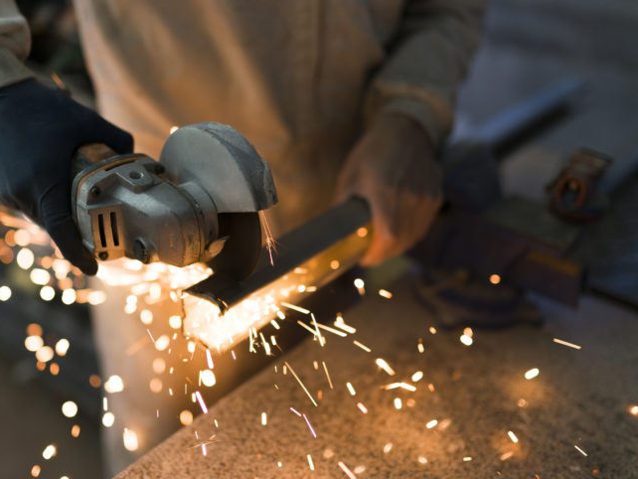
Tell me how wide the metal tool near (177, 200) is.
10.8 cm

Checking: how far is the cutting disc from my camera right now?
85.4 cm

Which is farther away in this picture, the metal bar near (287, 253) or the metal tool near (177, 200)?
The metal bar

